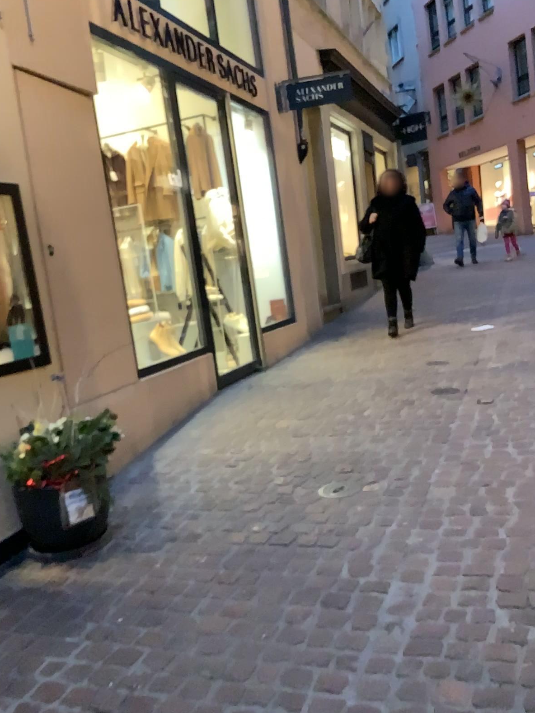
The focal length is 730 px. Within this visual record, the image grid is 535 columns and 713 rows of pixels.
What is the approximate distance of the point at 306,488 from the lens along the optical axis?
360cm

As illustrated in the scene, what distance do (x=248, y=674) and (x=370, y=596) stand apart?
0.55 meters

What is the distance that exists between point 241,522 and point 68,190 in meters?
2.03

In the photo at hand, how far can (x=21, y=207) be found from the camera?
362cm

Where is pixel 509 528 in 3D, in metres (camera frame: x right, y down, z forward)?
(0.94, 0.67, 2.83)

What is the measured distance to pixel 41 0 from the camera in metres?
3.83

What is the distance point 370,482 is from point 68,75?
273 cm

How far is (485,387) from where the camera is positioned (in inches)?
192

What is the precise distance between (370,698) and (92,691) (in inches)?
33.0

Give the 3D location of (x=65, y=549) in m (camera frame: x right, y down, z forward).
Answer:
(-0.89, 0.85, 3.18)

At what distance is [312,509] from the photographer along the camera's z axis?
3.35 meters

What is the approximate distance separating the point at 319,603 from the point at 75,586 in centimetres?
101

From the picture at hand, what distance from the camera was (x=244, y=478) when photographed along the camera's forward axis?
385cm

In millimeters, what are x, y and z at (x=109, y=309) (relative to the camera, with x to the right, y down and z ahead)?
(-943, -283, 4345)

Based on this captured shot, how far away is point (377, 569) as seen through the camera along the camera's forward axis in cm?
271

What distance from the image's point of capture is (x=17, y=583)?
117 inches

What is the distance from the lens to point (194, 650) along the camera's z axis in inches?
91.9

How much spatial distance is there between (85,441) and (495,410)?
2448 millimetres
